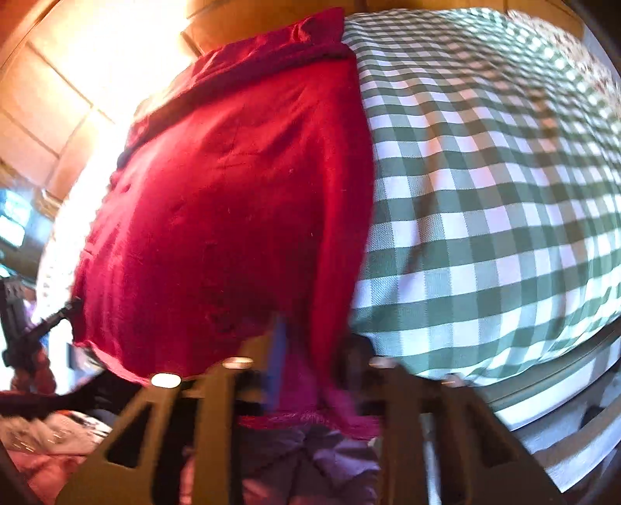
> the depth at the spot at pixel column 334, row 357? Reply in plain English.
10.5 centimetres or so.
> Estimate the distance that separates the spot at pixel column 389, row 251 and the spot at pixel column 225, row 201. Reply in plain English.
About 11.1 centimetres, straight-line.
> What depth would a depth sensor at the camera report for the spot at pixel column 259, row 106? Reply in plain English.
Its depth is about 19.1 centimetres.
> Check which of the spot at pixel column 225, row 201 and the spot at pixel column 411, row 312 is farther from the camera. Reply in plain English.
The spot at pixel column 225, row 201 sits farther back.
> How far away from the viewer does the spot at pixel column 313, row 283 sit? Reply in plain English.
It's about 12.5 centimetres away.
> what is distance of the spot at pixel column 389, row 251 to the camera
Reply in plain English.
That's 12.6 centimetres.
